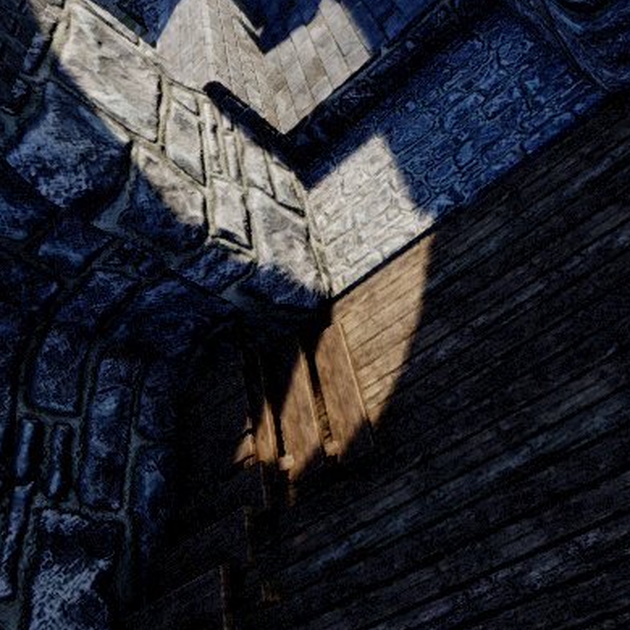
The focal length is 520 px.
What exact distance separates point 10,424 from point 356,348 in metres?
2.55

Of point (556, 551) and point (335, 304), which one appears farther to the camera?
point (335, 304)

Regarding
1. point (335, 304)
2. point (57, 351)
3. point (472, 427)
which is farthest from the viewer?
point (335, 304)

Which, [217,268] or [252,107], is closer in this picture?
[217,268]

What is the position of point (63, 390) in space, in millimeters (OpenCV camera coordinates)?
(-1881, 532, 4216)

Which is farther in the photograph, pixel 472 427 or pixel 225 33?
pixel 225 33

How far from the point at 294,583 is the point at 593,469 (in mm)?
2352

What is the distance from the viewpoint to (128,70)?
4.18 metres

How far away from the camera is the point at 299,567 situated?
4166 mm

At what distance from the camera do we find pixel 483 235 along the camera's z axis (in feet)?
13.1

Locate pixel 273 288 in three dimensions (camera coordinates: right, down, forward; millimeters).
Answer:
(-320, -244, 4300)

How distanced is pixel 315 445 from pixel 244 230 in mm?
1763

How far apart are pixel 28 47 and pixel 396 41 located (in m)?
3.40

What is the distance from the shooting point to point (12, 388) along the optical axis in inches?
155

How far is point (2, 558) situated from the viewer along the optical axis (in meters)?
3.39

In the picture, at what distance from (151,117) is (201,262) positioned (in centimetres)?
126

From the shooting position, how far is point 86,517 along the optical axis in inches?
152

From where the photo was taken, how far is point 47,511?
3.70 meters

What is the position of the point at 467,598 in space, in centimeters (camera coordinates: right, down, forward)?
(93, 166, 325)

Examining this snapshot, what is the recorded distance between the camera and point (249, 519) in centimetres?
353

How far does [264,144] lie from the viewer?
5593mm

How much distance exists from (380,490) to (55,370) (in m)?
2.62

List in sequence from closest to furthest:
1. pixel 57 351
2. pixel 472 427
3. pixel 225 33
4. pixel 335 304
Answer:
pixel 472 427, pixel 57 351, pixel 335 304, pixel 225 33
